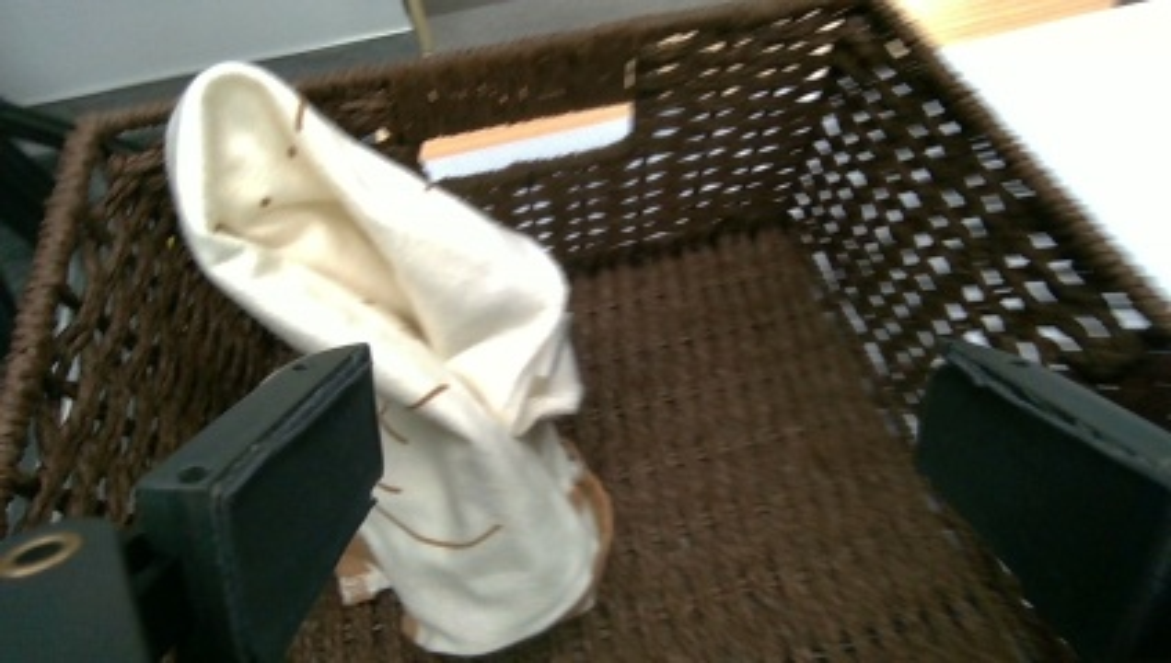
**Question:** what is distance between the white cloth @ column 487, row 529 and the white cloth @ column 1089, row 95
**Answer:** Between the white cloth @ column 487, row 529 and the white cloth @ column 1089, row 95, the distance is 42.1 centimeters.

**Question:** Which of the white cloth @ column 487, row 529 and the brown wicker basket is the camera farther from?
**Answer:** Of the two, the white cloth @ column 487, row 529 and the brown wicker basket, the farther is the brown wicker basket.

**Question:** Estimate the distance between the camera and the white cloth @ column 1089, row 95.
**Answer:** From the viewpoint of this photo, the white cloth @ column 1089, row 95 is 35.1 centimeters away.

